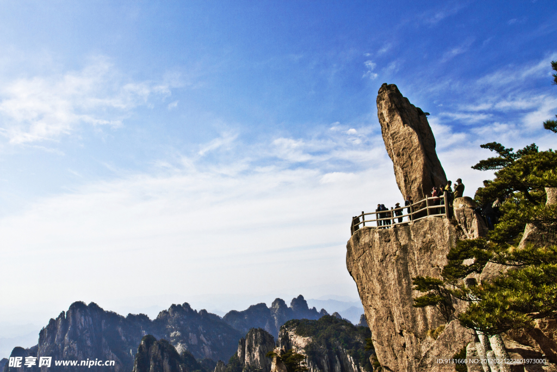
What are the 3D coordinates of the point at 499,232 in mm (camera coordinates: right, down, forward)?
(9216, 1955, 13430)

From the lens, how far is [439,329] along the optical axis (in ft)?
64.1

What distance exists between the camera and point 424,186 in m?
25.9

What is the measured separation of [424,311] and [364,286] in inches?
237

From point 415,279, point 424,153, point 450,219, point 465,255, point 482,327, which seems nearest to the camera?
point 482,327

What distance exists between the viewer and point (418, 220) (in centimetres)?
2278

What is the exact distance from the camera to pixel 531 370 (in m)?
10.9

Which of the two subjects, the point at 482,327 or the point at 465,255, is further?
the point at 465,255

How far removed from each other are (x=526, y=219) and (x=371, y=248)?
14.4 metres

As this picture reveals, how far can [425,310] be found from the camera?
2086 cm

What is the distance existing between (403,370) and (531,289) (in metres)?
15.8

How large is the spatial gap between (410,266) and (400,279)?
48.4 inches

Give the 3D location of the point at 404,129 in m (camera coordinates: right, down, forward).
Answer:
(11.19, -4.96, 28.44)

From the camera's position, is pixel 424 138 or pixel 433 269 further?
pixel 424 138

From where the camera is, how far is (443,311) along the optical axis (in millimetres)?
19531

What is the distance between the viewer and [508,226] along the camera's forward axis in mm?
12867

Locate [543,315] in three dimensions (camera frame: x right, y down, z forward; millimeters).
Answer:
(7786, 3801, 9438)

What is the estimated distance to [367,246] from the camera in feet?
85.0

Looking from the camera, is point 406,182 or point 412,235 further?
point 406,182

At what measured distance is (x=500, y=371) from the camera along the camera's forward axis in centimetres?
1086

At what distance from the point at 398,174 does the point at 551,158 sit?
16.9 meters

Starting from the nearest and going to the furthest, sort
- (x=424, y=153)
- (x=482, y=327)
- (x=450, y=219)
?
(x=482, y=327), (x=450, y=219), (x=424, y=153)

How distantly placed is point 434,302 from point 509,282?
27.9 feet
